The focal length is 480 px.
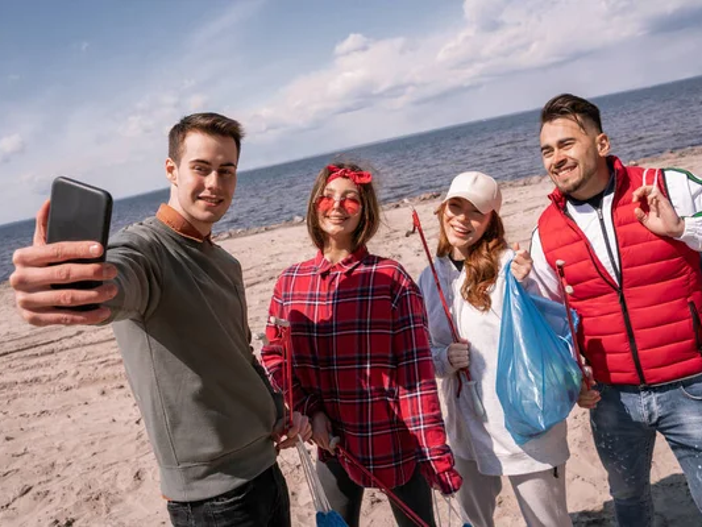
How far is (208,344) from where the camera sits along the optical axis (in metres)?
1.78

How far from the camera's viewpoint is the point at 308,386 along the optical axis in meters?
2.63

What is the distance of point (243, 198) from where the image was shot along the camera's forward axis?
4891 cm

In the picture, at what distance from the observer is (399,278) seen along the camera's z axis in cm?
256

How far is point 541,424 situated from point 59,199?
221 centimetres

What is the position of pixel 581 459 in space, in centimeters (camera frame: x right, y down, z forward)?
(189, 161, 400)

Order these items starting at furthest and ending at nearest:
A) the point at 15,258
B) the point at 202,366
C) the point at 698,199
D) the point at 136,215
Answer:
the point at 136,215
the point at 698,199
the point at 202,366
the point at 15,258

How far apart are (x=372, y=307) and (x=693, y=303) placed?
62.3 inches

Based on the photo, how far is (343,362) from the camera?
8.21ft

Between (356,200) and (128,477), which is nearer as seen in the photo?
(356,200)

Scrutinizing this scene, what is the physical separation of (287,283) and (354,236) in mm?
470

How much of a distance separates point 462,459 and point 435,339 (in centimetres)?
70

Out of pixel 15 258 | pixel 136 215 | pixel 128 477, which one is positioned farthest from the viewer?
pixel 136 215

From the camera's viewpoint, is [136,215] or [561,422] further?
[136,215]

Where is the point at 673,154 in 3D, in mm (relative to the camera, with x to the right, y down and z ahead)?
(11902, -4012, 18007)

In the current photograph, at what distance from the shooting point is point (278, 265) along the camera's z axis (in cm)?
1125

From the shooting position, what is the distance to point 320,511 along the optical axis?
2206mm

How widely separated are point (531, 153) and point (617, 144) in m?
5.34

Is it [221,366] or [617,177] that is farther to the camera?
[617,177]

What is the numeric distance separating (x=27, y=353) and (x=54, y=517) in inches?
205

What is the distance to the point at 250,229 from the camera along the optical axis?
764 inches

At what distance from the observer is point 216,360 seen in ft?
5.95

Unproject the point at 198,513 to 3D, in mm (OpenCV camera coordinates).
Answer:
(-590, 962, 1837)
